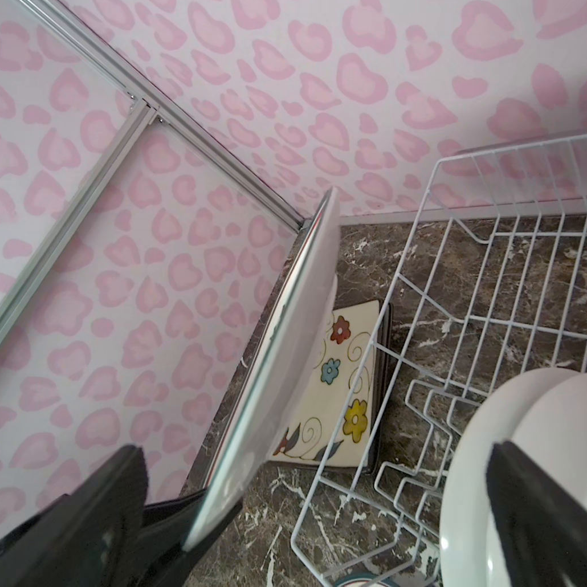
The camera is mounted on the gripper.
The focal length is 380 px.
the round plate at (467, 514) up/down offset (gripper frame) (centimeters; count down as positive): +15.4
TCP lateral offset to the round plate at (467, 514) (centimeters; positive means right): +9.3
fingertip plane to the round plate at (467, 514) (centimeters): 8.0
